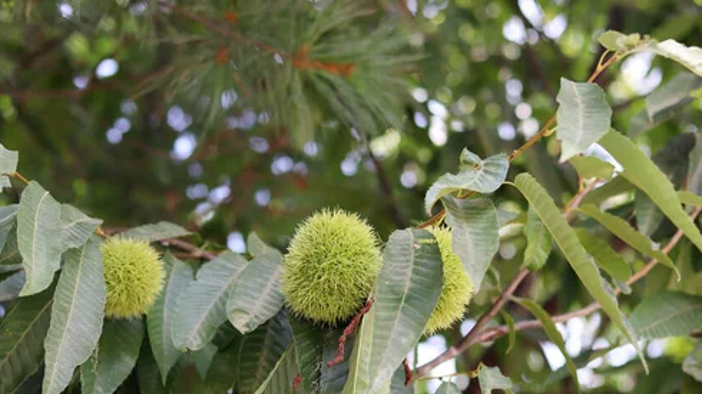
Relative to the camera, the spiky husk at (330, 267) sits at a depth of 38.8 in.
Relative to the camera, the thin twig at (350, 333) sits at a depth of 39.6 in.
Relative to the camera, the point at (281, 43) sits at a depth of 58.8 in.
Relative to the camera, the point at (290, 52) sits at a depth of 58.4 in.
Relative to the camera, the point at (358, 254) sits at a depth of 39.0 in.
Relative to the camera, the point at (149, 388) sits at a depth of 44.8 in.
